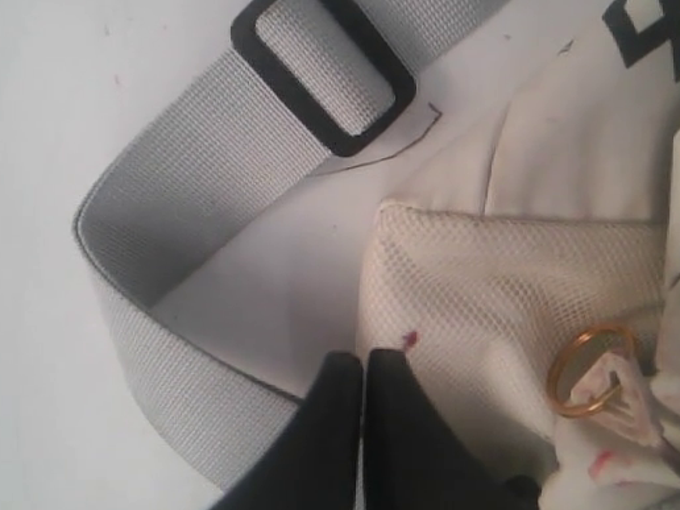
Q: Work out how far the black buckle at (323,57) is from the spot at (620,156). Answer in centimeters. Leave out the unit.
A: 8.1
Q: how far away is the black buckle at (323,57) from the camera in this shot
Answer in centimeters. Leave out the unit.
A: 15.3
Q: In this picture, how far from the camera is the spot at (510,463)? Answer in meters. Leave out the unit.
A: 0.191
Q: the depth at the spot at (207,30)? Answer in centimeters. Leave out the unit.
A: 16.7
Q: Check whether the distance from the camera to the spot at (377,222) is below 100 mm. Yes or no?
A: no
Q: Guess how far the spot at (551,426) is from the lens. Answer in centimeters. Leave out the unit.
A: 18.0
